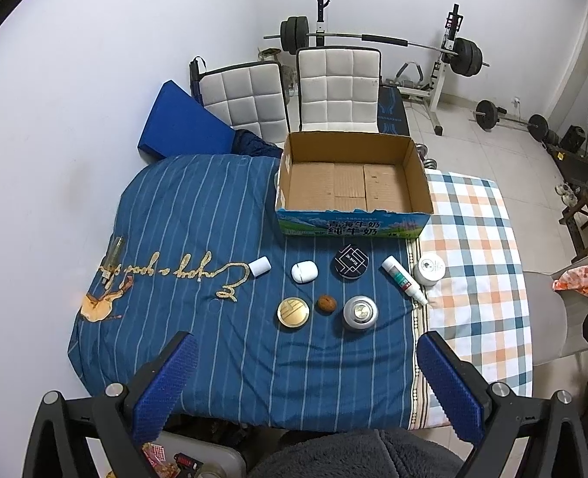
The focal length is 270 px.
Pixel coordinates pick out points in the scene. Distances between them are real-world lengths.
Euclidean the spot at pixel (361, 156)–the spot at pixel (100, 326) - 81.2 centimetres
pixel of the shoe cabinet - Shoe cabinet not visible
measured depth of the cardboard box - 55.8 centimetres
